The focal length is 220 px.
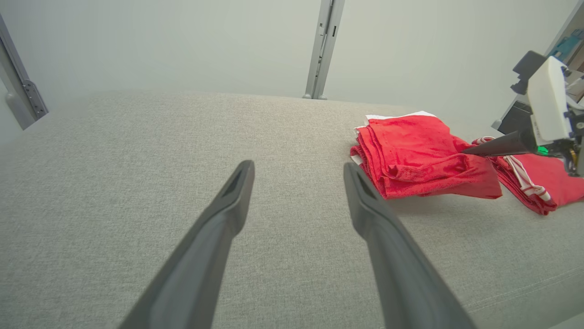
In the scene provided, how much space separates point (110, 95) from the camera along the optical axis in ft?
1.428

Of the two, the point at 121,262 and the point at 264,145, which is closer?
the point at 121,262

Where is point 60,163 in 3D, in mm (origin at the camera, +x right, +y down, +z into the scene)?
(-293, 10, 267)

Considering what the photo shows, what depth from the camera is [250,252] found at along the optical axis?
22.2 cm

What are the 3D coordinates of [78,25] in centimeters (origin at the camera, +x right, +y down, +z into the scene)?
(-66.5, -40.3, 65.0)

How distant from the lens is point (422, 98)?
1.040 meters

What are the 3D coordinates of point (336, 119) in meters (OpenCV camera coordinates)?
(0.090, -0.076, 0.460)

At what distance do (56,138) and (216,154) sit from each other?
0.237 meters

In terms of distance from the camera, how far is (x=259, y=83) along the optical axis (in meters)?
0.871

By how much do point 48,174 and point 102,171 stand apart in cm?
6.1

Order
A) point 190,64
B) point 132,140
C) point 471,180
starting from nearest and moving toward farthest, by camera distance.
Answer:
point 471,180 → point 132,140 → point 190,64

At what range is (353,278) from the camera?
0.736 ft

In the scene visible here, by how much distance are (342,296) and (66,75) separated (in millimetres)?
1051

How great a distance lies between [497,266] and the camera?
26.5 cm

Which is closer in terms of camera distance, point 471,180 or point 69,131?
point 471,180

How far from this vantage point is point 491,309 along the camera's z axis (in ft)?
0.766

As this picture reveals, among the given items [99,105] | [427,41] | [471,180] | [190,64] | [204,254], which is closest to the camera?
[204,254]

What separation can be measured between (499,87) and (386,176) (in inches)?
49.22

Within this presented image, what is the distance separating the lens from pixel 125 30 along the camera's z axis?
0.686m

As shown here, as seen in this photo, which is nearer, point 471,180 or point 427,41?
point 471,180

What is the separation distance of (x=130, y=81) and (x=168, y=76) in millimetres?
133

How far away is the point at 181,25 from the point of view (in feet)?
2.323

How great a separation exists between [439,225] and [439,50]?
919mm
